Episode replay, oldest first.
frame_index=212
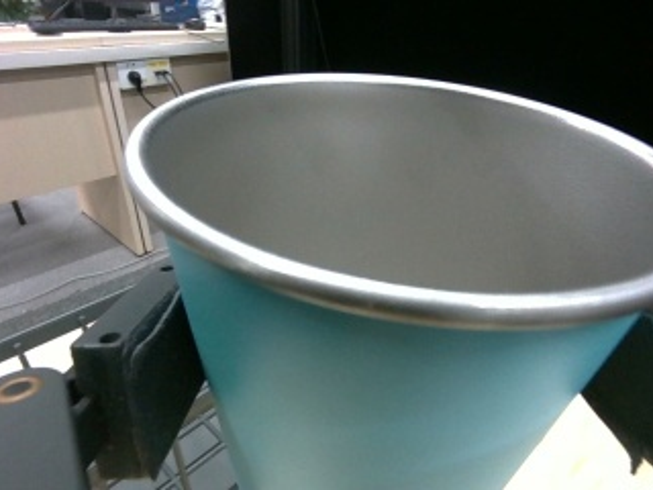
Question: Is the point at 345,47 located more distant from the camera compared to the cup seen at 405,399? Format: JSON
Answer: {"result": true}

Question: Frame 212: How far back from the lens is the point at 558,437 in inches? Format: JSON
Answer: {"result_in": 10.8}

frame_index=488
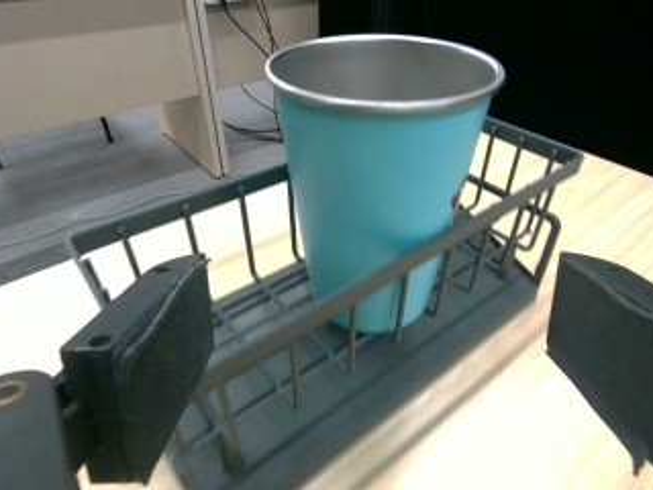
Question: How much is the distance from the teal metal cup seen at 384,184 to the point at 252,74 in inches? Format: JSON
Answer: {"result_in": 64.0}

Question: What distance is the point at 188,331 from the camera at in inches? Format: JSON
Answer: {"result_in": 3.4}

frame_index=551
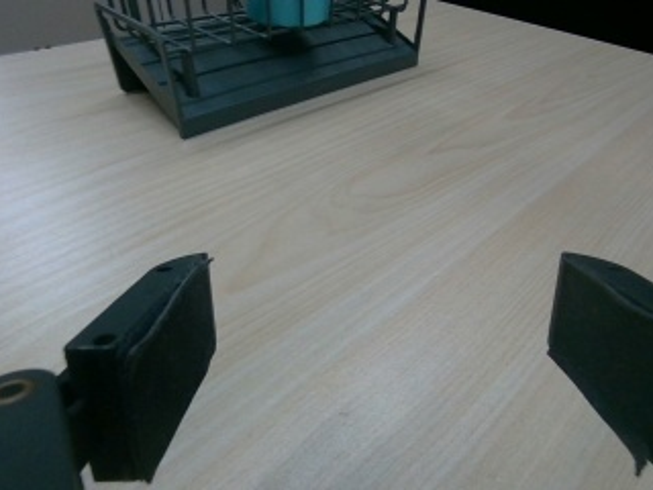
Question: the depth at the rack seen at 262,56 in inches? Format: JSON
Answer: {"result_in": 12.9}

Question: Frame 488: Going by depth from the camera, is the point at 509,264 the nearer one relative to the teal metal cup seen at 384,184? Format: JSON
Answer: {"result": false}

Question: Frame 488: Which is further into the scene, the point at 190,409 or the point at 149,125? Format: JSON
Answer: {"result": "point at 149,125"}

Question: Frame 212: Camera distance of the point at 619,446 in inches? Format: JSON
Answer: {"result_in": 10.6}

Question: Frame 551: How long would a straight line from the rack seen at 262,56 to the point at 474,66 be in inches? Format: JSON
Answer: {"result_in": 7.8}

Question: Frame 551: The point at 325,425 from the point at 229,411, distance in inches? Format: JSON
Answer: {"result_in": 1.2}

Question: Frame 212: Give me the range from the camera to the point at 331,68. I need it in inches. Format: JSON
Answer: {"result_in": 50.7}

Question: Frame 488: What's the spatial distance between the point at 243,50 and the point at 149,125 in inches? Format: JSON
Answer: {"result_in": 32.9}

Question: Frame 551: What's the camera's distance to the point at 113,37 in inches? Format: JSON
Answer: {"result_in": 11.9}

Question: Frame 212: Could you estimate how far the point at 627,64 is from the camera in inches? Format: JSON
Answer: {"result_in": 27.2}

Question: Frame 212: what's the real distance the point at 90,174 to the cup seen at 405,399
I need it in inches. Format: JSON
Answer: {"result_in": 66.3}

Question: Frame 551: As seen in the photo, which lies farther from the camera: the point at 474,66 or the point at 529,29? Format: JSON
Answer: {"result": "point at 529,29"}

